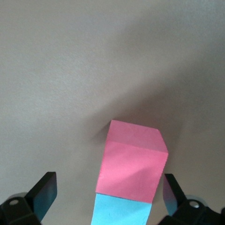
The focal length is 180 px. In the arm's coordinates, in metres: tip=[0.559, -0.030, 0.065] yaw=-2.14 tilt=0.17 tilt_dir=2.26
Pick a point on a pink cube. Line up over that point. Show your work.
Pink cube: at (132, 162)
Going straight down, the gripper lands at: (111, 174)
Gap right in the image ≈ 0.020 m
Gap up in the image ≈ 0.014 m
Image right, in the arm's axes = (cos(yaw), sin(yaw)) = (cos(-2.14), sin(-2.14)) = (-0.539, -0.842)
Image up, in the arm's axes = (-sin(yaw), cos(yaw)) = (0.842, -0.539)
Move = gap right · image right + gap up · image up = 0.020 · (-0.539, -0.842) + 0.014 · (0.842, -0.539) = (0.001, -0.024) m
Goal = tip + move = (0.559, -0.030) + (0.001, -0.024) = (0.560, -0.054) m
Distance to move = √(0.001² + (-0.024)²) = 0.024 m
Lined up before the move (within 0.02 m)? 0.024 ≥ 0.02, so no
